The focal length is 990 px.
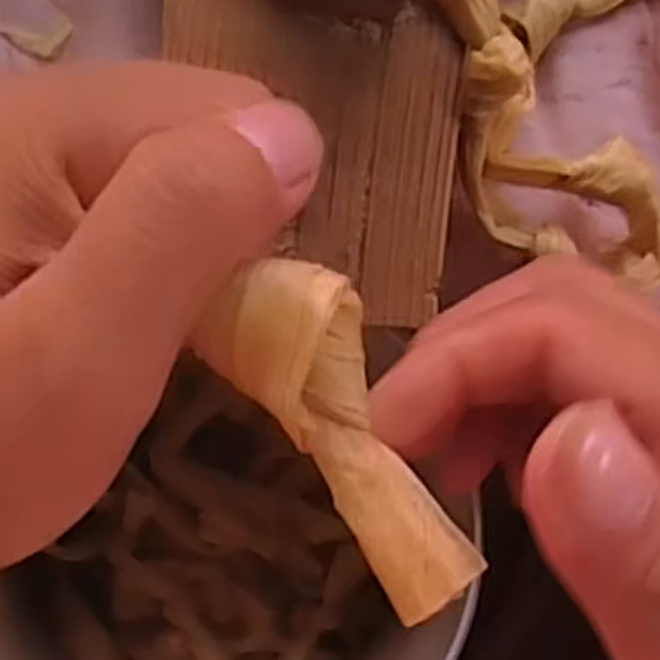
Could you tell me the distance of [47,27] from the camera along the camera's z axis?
0.319 m

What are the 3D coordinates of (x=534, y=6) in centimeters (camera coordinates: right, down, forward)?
(6.4, -10.0, 31.8)

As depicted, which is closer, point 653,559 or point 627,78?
point 653,559

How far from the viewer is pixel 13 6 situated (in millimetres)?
320

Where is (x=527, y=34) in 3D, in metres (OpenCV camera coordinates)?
(0.062, -0.092, 0.321)

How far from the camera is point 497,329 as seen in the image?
0.183m

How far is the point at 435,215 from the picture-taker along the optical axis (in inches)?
11.66

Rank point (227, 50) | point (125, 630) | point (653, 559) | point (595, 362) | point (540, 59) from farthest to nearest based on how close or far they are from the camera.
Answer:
point (125, 630) > point (540, 59) > point (227, 50) > point (595, 362) > point (653, 559)

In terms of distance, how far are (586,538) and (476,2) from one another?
198 millimetres

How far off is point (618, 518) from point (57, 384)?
0.081m

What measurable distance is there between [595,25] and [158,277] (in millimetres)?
242

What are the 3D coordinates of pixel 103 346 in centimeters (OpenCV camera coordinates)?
(-3.3, 0.3, 14.5)

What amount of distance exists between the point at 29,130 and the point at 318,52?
15.4cm

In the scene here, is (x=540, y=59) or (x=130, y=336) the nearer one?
(x=130, y=336)

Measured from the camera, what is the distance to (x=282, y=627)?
1.730 ft

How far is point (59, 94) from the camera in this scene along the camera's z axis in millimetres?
156

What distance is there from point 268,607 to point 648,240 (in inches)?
11.98

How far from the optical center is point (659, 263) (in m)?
0.318

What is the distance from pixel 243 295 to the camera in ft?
0.509

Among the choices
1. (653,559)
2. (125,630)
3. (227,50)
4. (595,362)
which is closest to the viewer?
(653,559)

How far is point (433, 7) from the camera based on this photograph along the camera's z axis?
295mm

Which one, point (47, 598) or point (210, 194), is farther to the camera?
point (47, 598)

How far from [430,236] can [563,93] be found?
7.8cm
